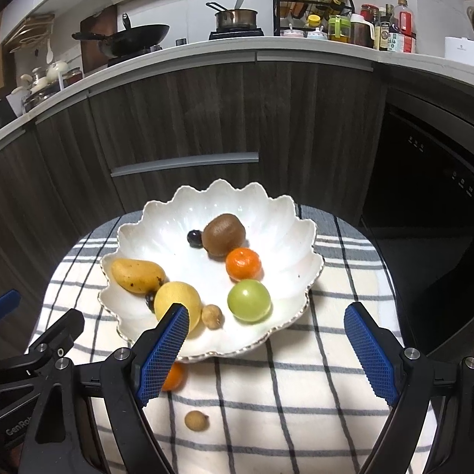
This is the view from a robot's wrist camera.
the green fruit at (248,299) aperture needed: 1.8 inches.
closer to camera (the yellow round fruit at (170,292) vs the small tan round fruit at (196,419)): The small tan round fruit.
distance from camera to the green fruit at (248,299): 9.6 inches.
